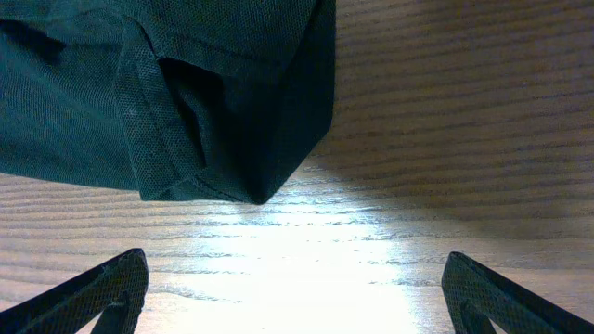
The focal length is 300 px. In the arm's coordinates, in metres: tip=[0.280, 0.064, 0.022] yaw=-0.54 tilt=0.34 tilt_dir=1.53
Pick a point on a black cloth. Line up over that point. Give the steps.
Black cloth: at (168, 93)
Going straight down, the gripper lands at: (308, 235)
Gap right in the picture: about -0.047 m
Gap up in the picture: about 0.058 m
Picture right, in the arm's axes = (cos(yaw), sin(yaw)) = (cos(-0.54), sin(-0.54)) = (0.858, -0.514)
Picture up, in the arm's axes = (-sin(yaw), cos(yaw)) = (0.514, 0.858)
Move = gap right * picture right + gap up * picture up = -0.047 * (0.858, -0.514) + 0.058 * (0.514, 0.858) = (-0.011, 0.074) m
New position = tip + move = (0.280, 0.064) + (-0.011, 0.074) = (0.269, 0.138) m
Distance to move = sqrt((-0.011)^2 + 0.074^2) = 0.075 m
Lined up to begin with (within 0.02 m)? 0.075 >= 0.02, so no
